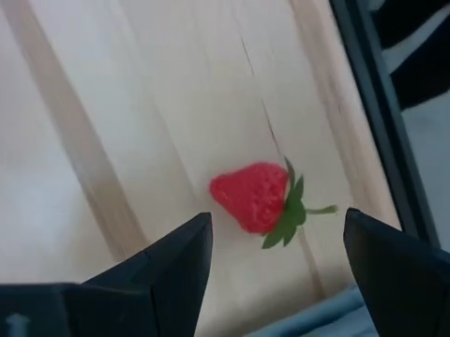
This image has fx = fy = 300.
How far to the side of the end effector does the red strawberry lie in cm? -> Around 1.1 cm left.
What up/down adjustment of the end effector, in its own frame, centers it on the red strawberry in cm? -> Shift 0.1 cm up to line up.
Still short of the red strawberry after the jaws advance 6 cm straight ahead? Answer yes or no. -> No.
